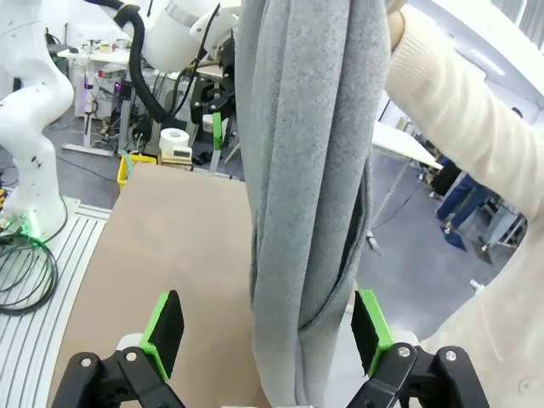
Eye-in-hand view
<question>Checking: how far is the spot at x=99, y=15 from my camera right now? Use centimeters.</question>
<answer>265.6 cm</answer>
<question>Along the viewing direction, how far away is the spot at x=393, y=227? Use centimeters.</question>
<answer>273.7 cm</answer>
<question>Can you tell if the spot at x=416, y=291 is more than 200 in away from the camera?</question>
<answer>no</answer>
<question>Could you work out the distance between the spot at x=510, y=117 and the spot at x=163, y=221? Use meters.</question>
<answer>0.688 m</answer>
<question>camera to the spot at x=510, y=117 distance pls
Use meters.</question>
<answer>0.310 m</answer>
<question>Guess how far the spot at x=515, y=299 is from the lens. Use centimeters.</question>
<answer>37.7 cm</answer>
